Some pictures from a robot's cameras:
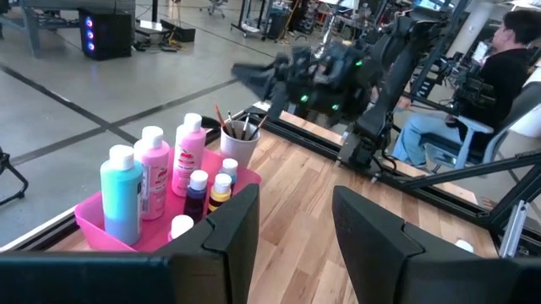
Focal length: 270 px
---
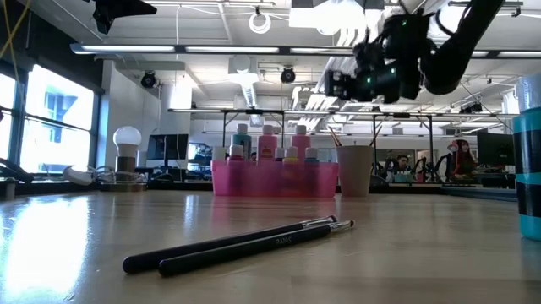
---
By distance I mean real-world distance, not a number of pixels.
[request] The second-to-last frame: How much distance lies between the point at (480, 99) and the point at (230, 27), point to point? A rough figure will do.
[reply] Estimated: 568 cm.
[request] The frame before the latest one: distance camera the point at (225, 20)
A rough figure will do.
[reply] I'd say 628 cm.
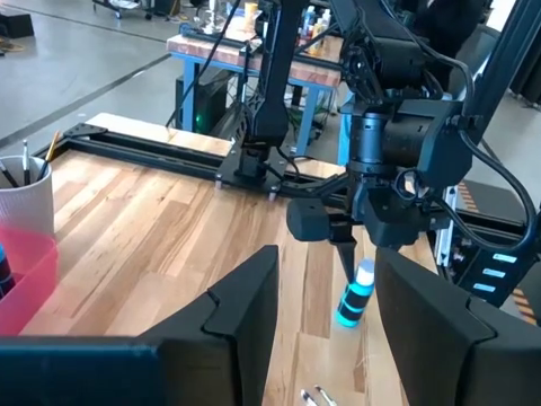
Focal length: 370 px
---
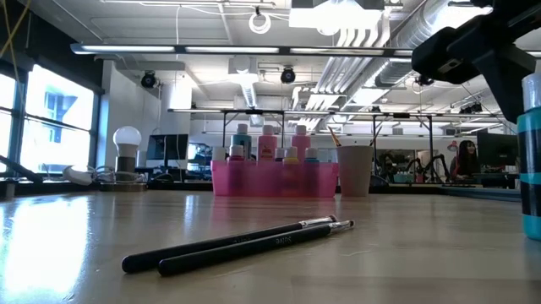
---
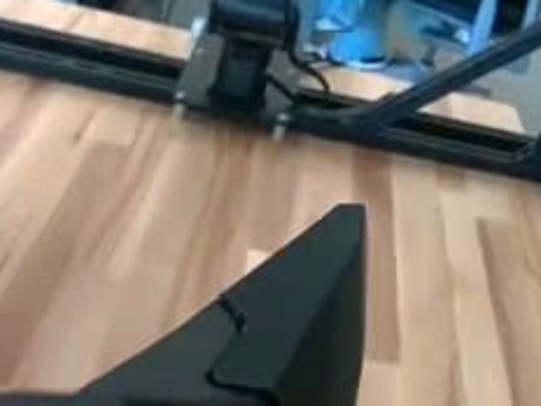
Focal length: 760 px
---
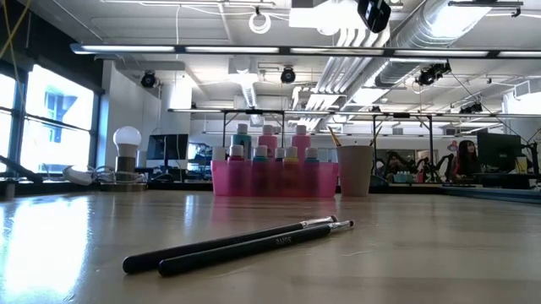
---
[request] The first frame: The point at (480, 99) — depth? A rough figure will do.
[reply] Approximately 139 cm.
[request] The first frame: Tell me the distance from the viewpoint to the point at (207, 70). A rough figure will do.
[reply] About 369 cm.
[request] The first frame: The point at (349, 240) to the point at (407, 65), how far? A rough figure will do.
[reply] Best guess: 64 cm.
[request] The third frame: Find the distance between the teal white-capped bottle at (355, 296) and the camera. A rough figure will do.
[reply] 45 cm or so.
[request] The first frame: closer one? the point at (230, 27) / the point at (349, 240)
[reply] It looks like the point at (349, 240) is nearer.
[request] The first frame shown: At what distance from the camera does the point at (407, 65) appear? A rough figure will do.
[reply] Close to 62 cm.
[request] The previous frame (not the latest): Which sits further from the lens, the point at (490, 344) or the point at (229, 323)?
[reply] It's the point at (490, 344).
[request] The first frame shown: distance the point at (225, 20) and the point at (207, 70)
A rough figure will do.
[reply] Roughly 325 cm in a straight line.
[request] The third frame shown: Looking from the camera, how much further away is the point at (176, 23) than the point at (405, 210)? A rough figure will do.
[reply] Looks like 533 cm.
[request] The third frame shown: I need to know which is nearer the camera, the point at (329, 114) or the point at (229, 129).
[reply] The point at (229, 129) is nearer.
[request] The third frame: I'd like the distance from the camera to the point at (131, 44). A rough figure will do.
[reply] 449 cm, roughly.
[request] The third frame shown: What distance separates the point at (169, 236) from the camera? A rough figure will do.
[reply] Maybe 58 cm.
